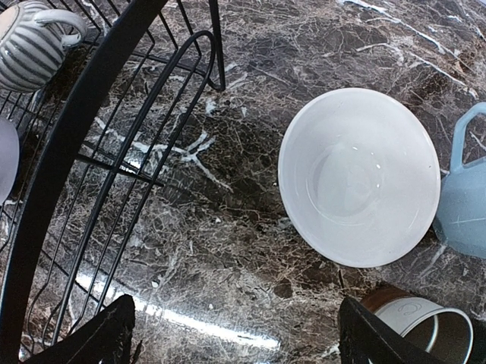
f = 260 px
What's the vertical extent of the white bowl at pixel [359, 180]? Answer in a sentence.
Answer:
The white bowl at pixel [359, 180] rises 62 mm from the work surface.
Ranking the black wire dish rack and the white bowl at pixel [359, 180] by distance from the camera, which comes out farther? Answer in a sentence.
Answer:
Measured from the camera, the farther of the black wire dish rack and the white bowl at pixel [359, 180] is the black wire dish rack.
